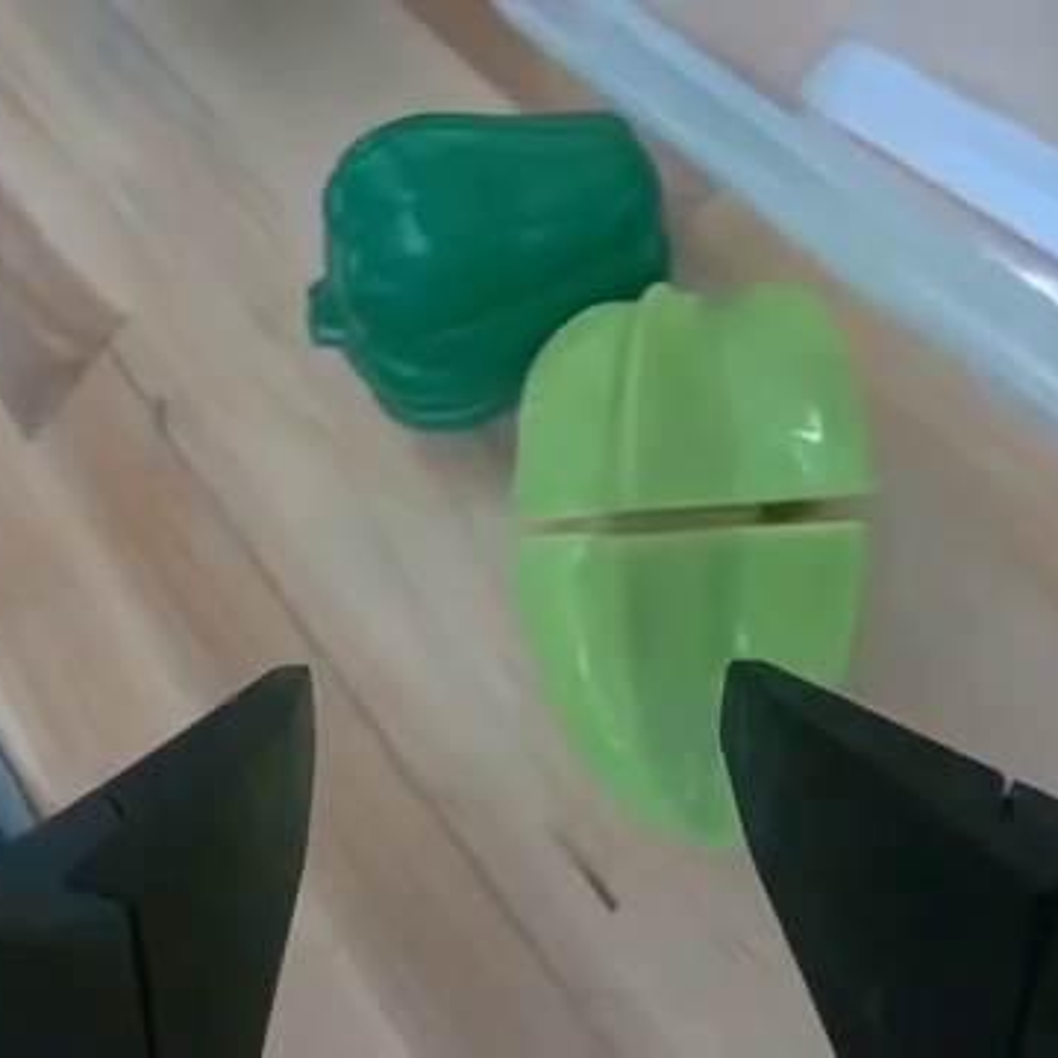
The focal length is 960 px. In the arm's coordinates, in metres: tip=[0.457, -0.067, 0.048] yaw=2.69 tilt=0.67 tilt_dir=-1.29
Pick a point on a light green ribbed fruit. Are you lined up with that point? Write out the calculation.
Light green ribbed fruit: at (692, 545)
Where the gripper would land if lowered vertically: (591, 687)
Gap right in the image ≈ 0.014 m
Gap up in the image ≈ 0.019 m
Image right, in the arm's axes = (cos(yaw), sin(yaw)) = (cos(2.69), sin(2.69)) = (-0.900, 0.436)
Image up, in the arm's axes = (-sin(yaw), cos(yaw)) = (-0.436, -0.900)
Move = gap right × image right + gap up × image up = 0.014 × (-0.900, 0.436) + 0.019 × (-0.436, -0.900) = (-0.021, -0.011) m
Target = tip + move = (0.457, -0.067) + (-0.021, -0.011) = (0.436, -0.078) m
Distance to move = √((-0.021)² + (-0.011)²) = 0.024 m
Lined up (within 0.02 m)? 0.024 ≥ 0.02, so no
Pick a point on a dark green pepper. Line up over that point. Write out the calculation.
Dark green pepper: at (486, 263)
Where the gripper would land if lowered vertically: (591, 687)
Gap right in the image ≈ -0.013 m
Gap up in the image ≈ 0.061 m
Image right, in the arm's axes = (cos(yaw), sin(yaw)) = (cos(2.69), sin(2.69)) = (-0.900, 0.436)
Image up, in the arm's axes = (-sin(yaw), cos(yaw)) = (-0.436, -0.900)
Move = gap right × image right + gap up × image up = -0.013 × (-0.900, 0.436) + 0.061 × (-0.436, -0.900) = (-0.015, -0.061) m
Target = tip + move = (0.457, -0.067) + (-0.015, -0.061) = (0.442, -0.128) m
Distance to move = √((-0.015)² + (-0.061)²) = 0.063 m
Lined up before moving (within 0.02 m)? 0.063 ≥ 0.02, so no
